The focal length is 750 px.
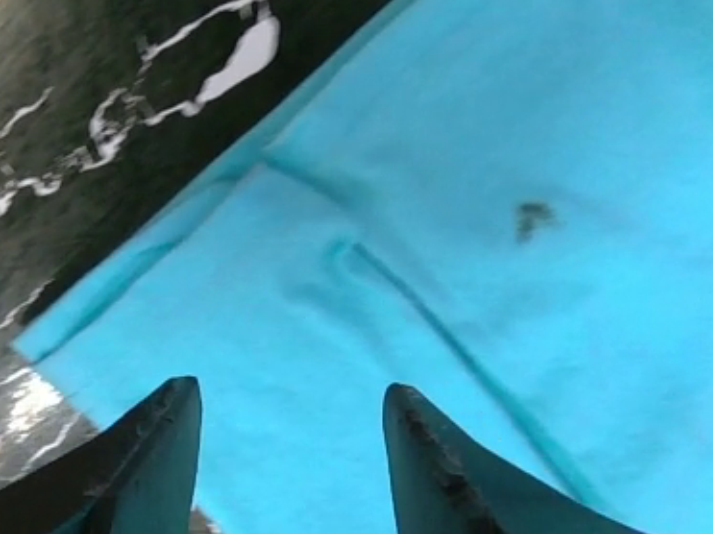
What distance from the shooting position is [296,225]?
0.201m

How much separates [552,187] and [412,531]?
115 mm

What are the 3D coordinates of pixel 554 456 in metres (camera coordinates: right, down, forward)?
(0.062, 0.059, 0.236)

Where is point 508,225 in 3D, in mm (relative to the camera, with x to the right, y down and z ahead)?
(41, -11, 211)

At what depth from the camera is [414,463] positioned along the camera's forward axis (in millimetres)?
125

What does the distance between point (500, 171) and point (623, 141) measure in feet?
0.116

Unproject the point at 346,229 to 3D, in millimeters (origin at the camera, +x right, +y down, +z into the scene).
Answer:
(-3, -10, 203)

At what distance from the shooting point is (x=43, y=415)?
0.661ft

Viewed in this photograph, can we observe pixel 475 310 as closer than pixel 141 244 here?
No

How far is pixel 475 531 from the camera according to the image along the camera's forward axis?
8.2 centimetres

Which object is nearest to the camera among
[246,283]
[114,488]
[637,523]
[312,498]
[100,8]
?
[114,488]

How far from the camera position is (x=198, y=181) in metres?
0.195

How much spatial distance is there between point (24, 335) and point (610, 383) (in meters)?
0.171

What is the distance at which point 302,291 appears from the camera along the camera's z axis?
20.7 cm

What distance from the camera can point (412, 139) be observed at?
0.199 meters

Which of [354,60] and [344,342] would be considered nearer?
[354,60]

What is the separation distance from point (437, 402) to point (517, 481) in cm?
12.8

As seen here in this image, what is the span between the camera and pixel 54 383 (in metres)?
0.195

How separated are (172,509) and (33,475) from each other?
33mm

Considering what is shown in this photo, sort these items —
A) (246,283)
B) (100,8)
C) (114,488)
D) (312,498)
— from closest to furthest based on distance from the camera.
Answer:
1. (114,488)
2. (100,8)
3. (246,283)
4. (312,498)

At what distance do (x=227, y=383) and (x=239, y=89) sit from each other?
0.080 metres

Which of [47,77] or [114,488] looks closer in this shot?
[114,488]

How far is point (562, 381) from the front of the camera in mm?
229
